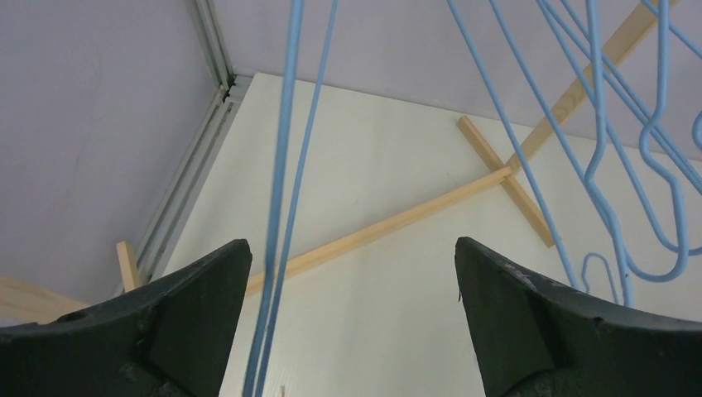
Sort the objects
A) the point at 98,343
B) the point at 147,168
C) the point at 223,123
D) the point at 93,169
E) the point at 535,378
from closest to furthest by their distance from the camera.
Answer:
the point at 98,343, the point at 535,378, the point at 93,169, the point at 147,168, the point at 223,123

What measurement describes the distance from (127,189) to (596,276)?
710 mm

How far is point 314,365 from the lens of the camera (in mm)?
461

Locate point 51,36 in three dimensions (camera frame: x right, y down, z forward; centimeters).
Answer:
(-29.7, -15.9, 34.6)

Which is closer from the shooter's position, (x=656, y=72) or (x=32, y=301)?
(x=32, y=301)

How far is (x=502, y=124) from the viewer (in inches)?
26.85

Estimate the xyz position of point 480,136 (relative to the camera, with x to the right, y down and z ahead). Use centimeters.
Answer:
(22.0, -11.3, 63.3)

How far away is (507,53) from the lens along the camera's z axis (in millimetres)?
564

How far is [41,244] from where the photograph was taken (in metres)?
0.39

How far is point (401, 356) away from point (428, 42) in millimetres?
477

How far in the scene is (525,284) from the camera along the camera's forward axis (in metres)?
0.09

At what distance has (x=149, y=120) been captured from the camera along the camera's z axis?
51.5 centimetres

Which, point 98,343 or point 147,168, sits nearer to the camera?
point 98,343

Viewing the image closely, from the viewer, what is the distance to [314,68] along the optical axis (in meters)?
0.66

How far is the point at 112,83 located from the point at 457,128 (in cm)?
53.8

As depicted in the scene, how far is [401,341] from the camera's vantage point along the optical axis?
48.4 centimetres

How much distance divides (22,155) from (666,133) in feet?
3.04

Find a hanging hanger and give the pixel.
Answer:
(281,165)
